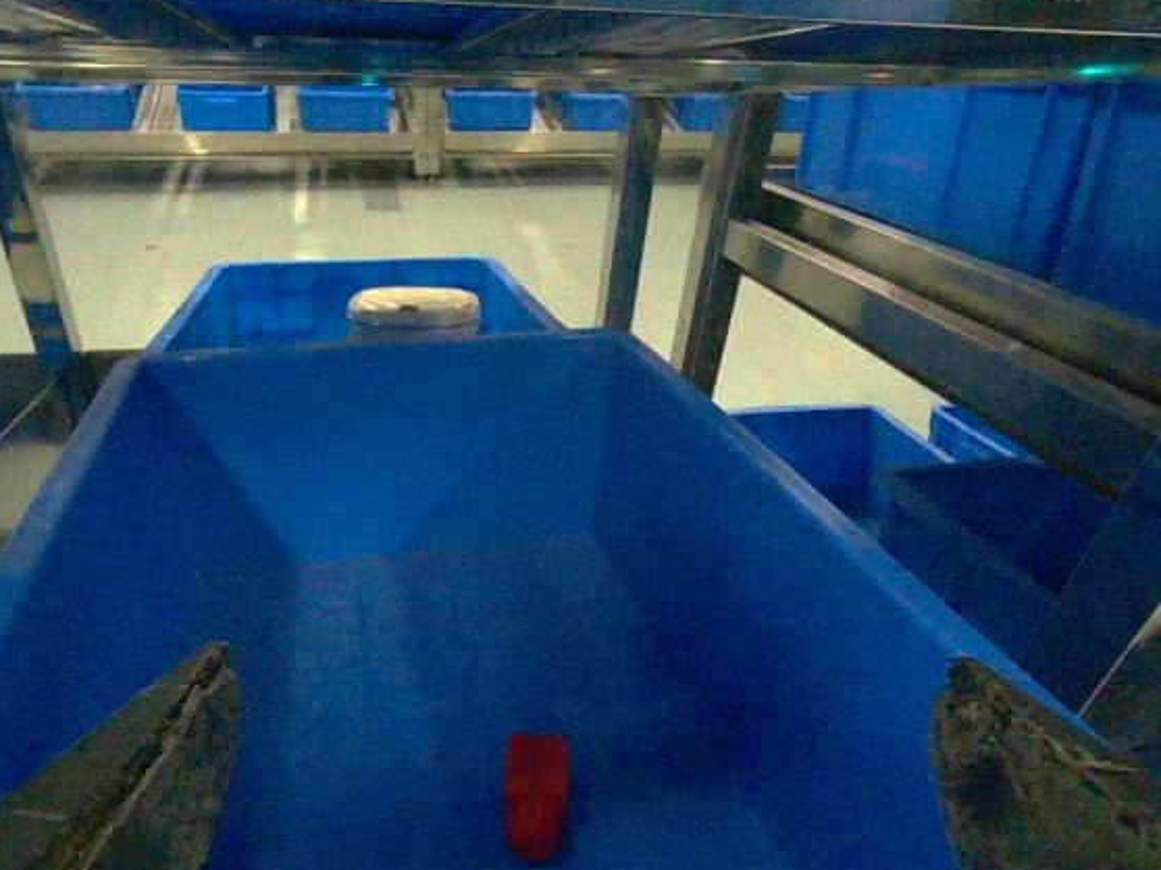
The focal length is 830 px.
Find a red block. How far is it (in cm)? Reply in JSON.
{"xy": [533, 758], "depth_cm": 41.5}
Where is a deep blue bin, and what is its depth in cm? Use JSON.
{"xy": [446, 546], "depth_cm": 65.6}
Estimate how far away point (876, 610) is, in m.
0.330
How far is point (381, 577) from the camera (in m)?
0.621
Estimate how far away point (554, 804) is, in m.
0.396
